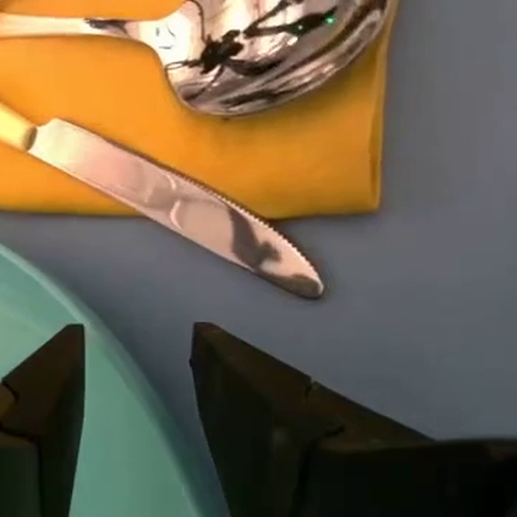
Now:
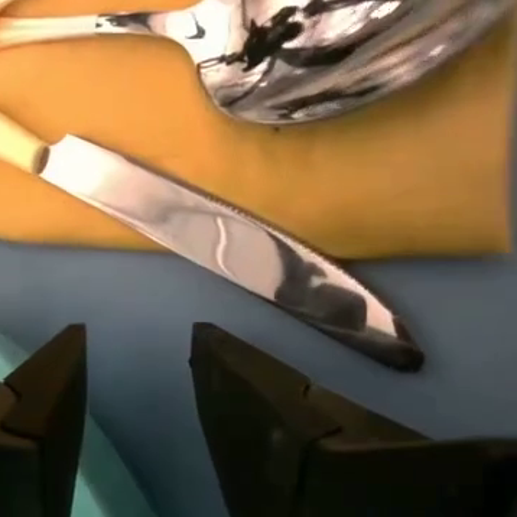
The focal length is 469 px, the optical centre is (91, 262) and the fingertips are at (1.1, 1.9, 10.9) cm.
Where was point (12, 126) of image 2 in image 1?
[2, 108]
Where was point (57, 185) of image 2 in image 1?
[44, 161]
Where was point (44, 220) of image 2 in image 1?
[32, 191]
